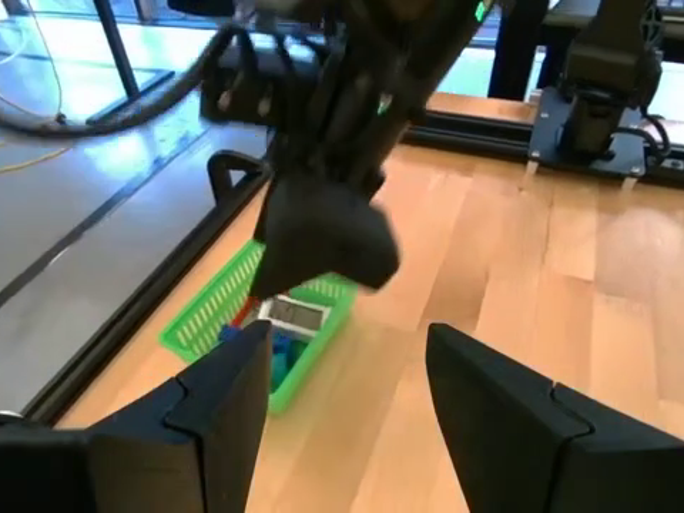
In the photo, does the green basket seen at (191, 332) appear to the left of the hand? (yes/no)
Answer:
Yes
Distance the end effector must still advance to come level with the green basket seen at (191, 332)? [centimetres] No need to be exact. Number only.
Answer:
24
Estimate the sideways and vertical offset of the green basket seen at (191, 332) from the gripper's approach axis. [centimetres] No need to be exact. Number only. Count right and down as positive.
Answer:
[-11, 13]
